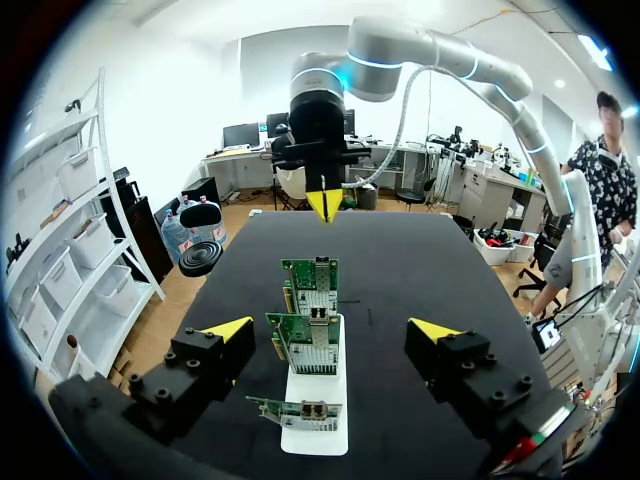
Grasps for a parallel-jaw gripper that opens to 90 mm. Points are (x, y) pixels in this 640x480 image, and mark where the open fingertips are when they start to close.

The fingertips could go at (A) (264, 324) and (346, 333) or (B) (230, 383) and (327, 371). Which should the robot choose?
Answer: A

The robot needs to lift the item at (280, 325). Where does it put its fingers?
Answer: [[261, 327], [349, 332]]

